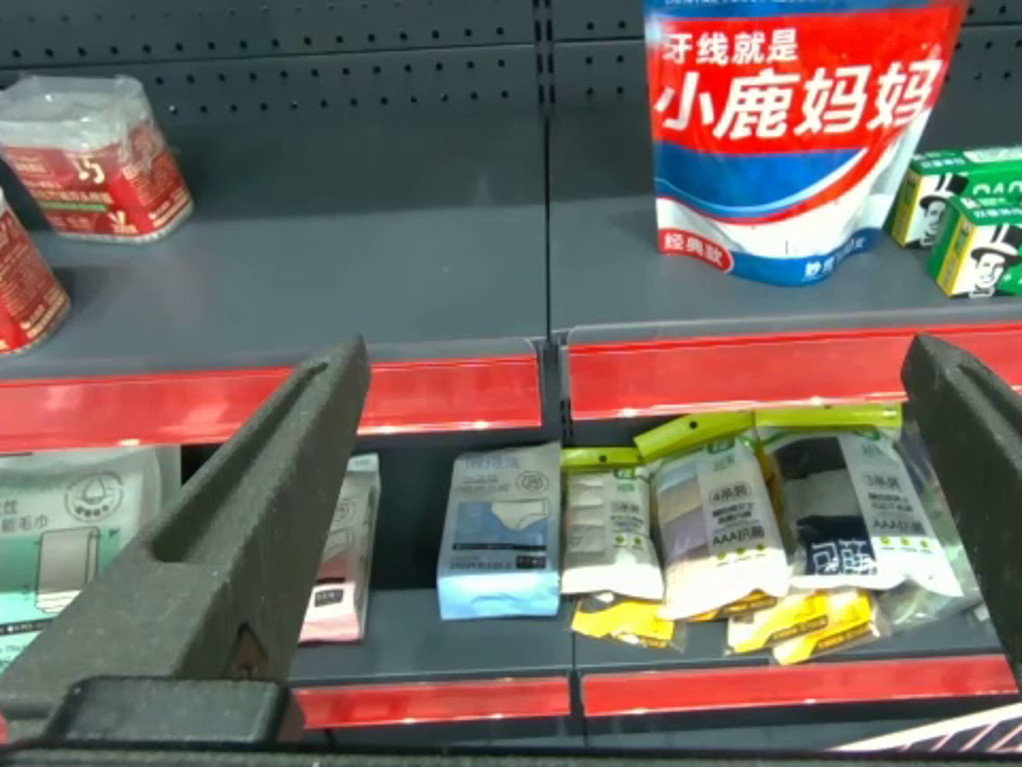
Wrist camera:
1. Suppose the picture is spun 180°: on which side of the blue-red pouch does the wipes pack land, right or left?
Right
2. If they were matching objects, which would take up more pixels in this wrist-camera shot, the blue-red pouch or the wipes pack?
The blue-red pouch
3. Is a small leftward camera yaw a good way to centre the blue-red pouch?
No
